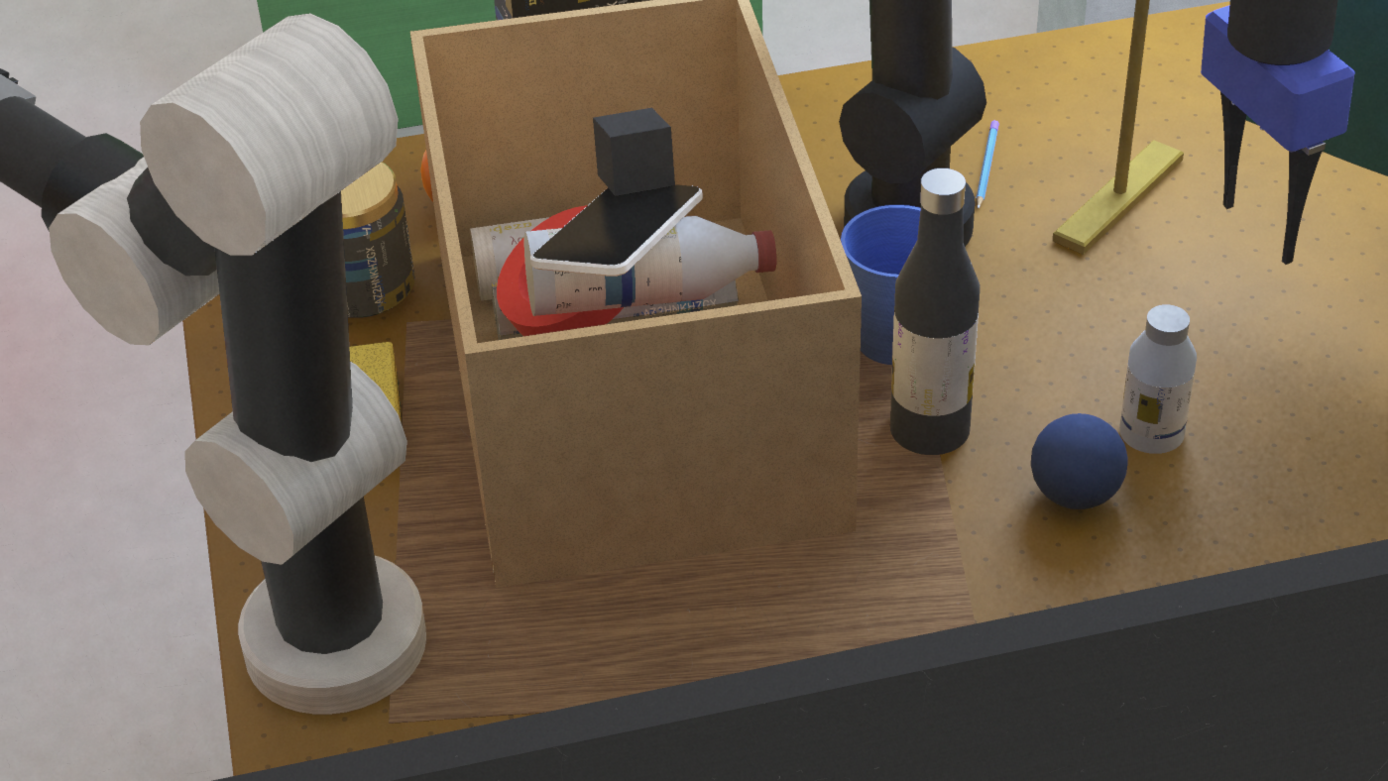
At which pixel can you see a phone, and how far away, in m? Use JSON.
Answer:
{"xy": [616, 231], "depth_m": 1.587}

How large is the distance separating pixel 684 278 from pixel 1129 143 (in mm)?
453

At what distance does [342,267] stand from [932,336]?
1.553 feet

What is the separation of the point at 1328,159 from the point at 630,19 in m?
0.627

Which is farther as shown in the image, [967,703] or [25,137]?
[25,137]

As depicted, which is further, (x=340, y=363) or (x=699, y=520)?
(x=699, y=520)

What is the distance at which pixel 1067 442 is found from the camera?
158.8cm

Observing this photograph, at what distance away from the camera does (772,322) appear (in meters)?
1.472

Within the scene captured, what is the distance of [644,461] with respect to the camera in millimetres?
1534

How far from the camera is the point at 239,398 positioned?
53.39 inches

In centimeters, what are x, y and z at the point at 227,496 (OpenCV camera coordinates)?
(-29.0, 6.6, 140.4)

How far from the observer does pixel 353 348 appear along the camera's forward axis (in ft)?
5.680

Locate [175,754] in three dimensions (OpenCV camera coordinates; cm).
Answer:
(-54.4, 38.3, 237.1)

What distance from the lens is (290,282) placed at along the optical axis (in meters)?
1.270

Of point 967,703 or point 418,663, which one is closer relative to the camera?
point 967,703

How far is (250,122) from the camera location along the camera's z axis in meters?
1.177

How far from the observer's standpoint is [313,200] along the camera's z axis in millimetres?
1218

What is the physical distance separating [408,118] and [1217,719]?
2.262 metres

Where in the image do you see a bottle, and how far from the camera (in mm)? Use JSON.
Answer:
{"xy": [1159, 383], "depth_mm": 1623}
